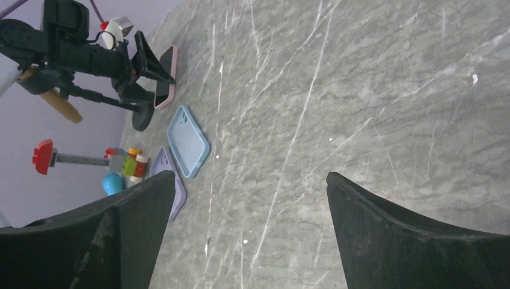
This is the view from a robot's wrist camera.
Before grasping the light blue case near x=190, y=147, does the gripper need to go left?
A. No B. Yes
B.
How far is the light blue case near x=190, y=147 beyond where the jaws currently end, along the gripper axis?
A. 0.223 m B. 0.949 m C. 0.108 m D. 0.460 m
A.
